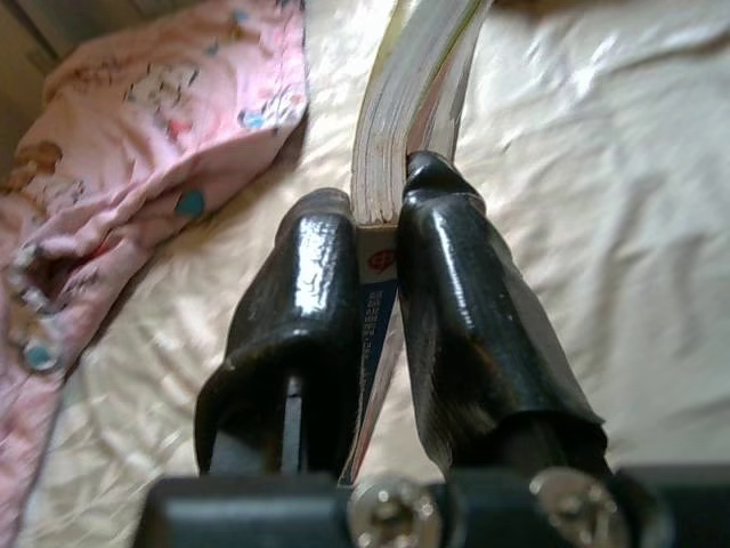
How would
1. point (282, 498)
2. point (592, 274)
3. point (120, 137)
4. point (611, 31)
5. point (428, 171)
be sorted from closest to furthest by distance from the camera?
point (282, 498), point (428, 171), point (592, 274), point (611, 31), point (120, 137)

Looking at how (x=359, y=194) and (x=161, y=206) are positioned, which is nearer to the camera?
(x=359, y=194)

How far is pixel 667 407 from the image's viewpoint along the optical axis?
35.8 centimetres

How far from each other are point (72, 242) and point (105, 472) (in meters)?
0.306

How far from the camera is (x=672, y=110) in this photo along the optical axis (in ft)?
1.813

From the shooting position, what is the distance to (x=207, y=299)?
0.574m

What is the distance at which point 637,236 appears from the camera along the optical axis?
0.459 m

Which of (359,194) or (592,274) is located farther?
(592,274)

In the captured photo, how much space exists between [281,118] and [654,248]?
553mm

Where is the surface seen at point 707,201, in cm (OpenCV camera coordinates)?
(35.7, -6.9, 46.0)

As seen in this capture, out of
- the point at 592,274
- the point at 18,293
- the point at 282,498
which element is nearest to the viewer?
the point at 282,498

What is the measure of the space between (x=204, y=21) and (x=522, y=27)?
0.740 meters

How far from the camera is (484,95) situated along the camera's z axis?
2.212 feet

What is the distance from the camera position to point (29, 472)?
47.3cm

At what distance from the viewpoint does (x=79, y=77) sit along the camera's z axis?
1.074 meters

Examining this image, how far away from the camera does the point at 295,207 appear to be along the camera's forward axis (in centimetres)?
7.5

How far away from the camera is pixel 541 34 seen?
72.3 cm

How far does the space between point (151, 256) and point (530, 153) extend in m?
0.532

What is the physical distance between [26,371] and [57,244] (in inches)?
6.39

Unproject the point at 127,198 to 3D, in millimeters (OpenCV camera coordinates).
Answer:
(-321, -98, 632)

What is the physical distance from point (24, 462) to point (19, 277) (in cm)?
21.7

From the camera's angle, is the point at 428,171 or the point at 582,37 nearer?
the point at 428,171

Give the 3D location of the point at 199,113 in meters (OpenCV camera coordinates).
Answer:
(-0.293, -0.285, 0.835)
